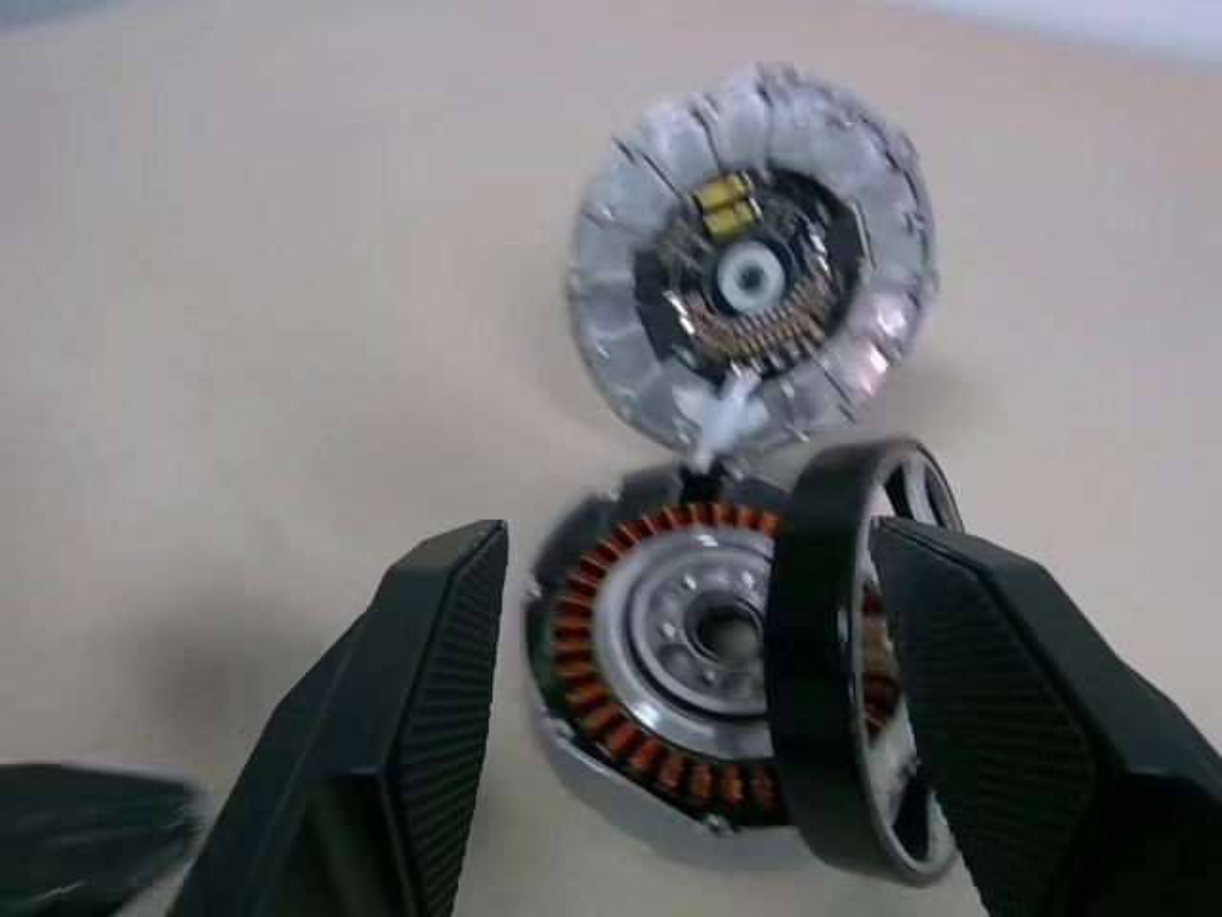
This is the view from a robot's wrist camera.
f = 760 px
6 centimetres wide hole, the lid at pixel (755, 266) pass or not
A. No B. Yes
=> A
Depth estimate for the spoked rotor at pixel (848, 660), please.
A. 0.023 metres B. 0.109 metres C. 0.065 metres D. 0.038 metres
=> B
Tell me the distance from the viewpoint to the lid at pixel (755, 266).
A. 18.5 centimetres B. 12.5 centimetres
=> A
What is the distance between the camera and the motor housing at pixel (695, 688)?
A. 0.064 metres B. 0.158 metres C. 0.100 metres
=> B
